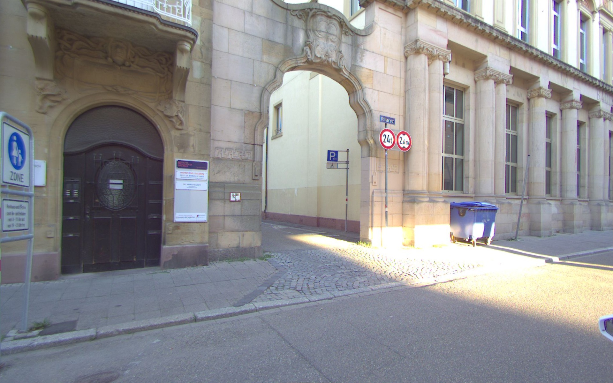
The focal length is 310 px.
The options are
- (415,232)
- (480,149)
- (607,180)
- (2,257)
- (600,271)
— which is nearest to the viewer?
(2,257)

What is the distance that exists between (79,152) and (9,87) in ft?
4.20

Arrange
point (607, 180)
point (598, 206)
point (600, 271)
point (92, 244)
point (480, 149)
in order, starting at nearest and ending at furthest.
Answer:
point (92, 244) < point (600, 271) < point (480, 149) < point (598, 206) < point (607, 180)

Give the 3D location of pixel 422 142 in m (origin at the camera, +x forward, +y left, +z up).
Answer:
(9.54, -3.45, 1.49)

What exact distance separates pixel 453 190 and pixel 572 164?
25.9 ft

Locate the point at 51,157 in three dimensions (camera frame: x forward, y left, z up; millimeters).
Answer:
(5260, 4298, 580)

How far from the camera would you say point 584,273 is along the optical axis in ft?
22.3

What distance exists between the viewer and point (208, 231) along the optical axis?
677 centimetres

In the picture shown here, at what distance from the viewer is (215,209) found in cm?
683

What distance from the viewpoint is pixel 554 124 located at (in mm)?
14933

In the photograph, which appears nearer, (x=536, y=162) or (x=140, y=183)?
(x=140, y=183)

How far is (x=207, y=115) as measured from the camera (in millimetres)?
6721

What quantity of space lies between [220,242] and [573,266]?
830cm

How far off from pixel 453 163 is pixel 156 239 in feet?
35.1

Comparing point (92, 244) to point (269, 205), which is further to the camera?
point (269, 205)

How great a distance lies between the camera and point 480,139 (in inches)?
450

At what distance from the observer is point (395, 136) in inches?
364

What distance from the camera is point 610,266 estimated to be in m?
7.42

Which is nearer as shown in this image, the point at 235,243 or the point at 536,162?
the point at 235,243

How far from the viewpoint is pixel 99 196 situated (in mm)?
5816

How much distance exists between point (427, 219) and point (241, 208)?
5.72 meters

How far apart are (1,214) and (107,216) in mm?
2850

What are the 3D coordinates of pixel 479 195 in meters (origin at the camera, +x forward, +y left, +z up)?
(11.38, -6.18, -0.05)
